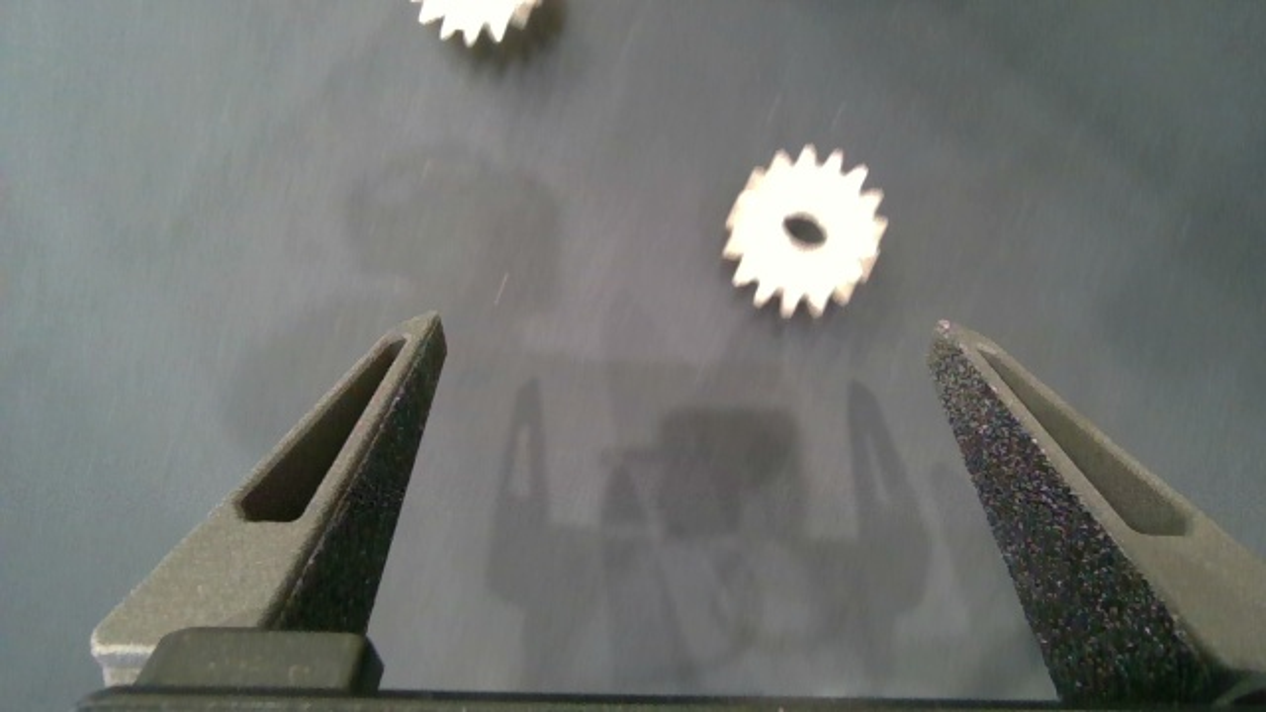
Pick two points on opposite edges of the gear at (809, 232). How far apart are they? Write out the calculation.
Physical size ~ 4.2 cm
Opposite edges: (735, 200), (875, 262)
Size in the image = sqrt((875 - 735)**2 + (262 - 200)**2) = 153 px
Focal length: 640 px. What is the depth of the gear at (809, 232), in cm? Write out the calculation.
Distance = focal length * physical size / size in the image = 640 * 4.2 / 153 = 17.6 cm
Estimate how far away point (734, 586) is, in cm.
19.1
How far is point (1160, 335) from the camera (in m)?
0.195
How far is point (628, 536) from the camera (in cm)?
19.4
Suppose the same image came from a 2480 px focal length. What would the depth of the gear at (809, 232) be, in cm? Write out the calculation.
Distance = focal length * physical size / size in the image = 2480 * 4.2 / 153 = 68.1 cm
